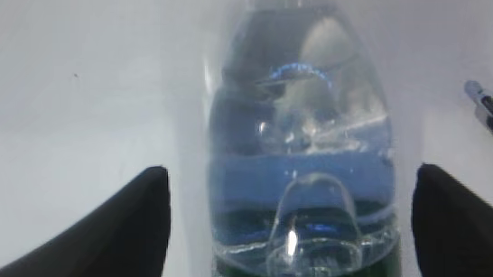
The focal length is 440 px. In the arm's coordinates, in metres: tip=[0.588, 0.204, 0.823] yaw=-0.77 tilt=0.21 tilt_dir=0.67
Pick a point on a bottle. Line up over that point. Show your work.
Bottle: at (306, 239)
Going straight down, the gripper lands at: (292, 196)
Error right in the picture: about 0.004 m
Error up in the picture: about -0.009 m
Picture right, in the arm's axes = (cos(yaw), sin(yaw)) = (cos(-0.77), sin(-0.77)) = (0.718, -0.696)
Picture up, in the arm's axes = (-sin(yaw), cos(yaw)) = (0.696, 0.718)
Move = error right * picture right + error up * picture up = 0.004 * (0.718, -0.696) + (-0.009) * (0.696, 0.718) = (-0.003, -0.009) m
Target = tip + move = (0.588, 0.204) + (-0.003, -0.009) = (0.585, 0.195) m
Length of the move = sqrt((-0.003)^2 + (-0.009)^2) = 0.009 m
Already lined up (within 0.02 m)? 0.009 < 0.02, so yes
